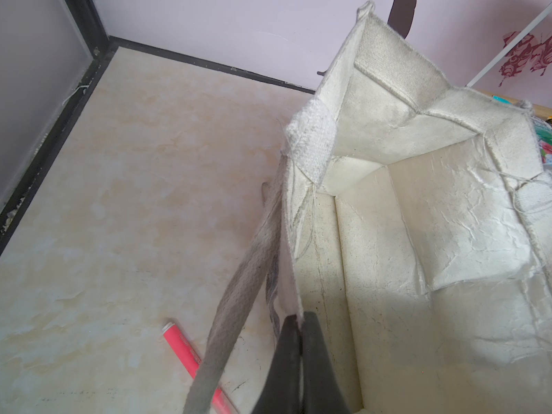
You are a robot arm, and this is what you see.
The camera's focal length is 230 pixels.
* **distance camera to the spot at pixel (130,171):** 15.1in
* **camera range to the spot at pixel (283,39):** 18.9in
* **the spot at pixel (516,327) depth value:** 7.9in
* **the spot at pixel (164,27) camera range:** 18.8in
